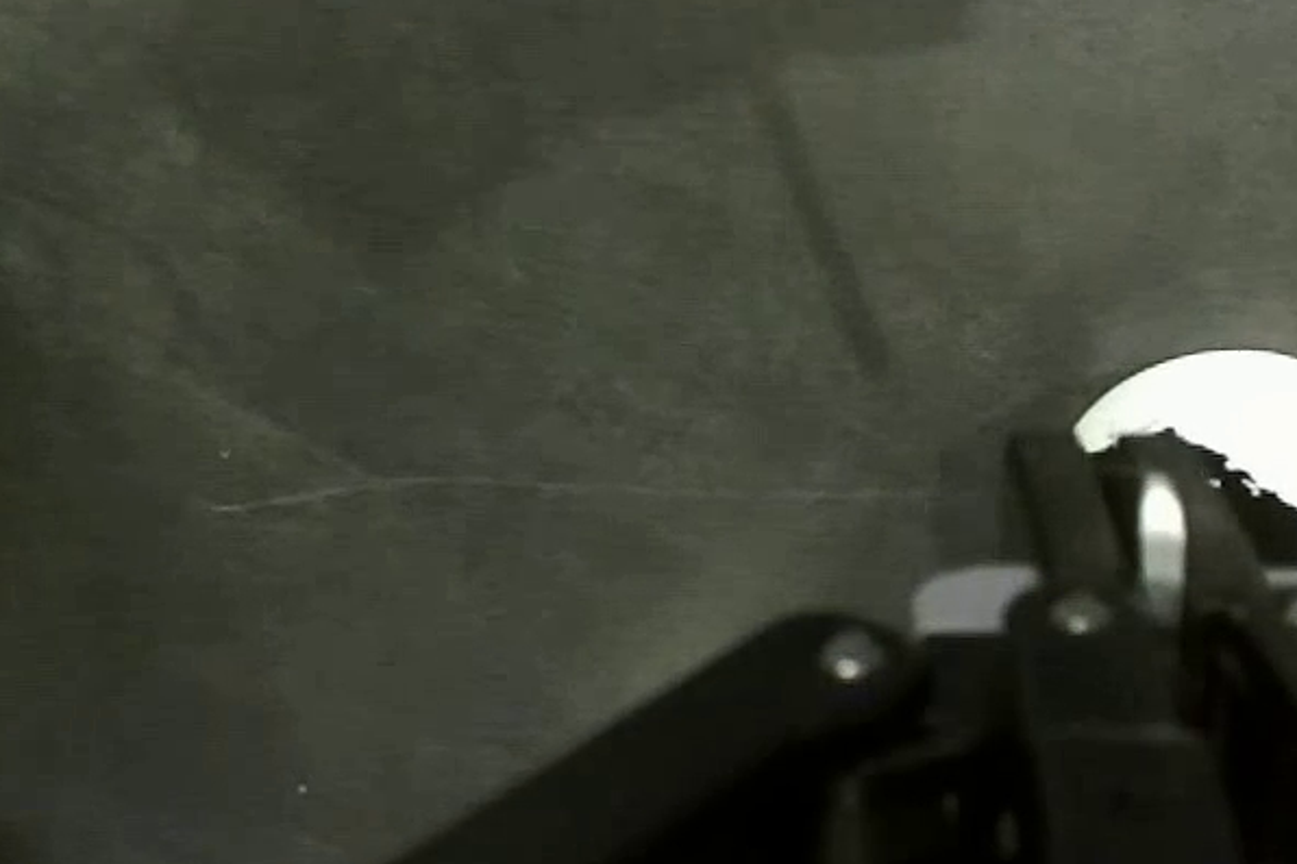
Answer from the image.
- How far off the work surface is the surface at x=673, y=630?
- 0.0 cm
